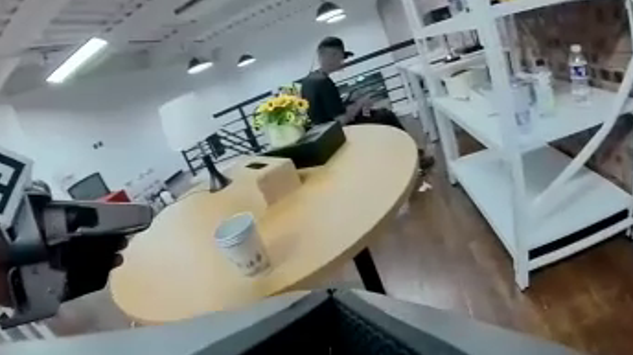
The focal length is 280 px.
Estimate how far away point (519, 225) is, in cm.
79.7
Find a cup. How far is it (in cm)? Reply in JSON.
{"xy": [236, 240], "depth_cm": 39.0}
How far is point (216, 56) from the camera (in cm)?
439.9
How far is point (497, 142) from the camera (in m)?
0.81
